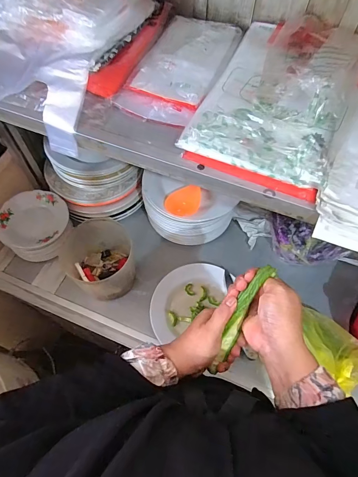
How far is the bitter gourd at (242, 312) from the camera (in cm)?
40.3
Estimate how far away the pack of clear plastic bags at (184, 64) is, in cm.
44.4
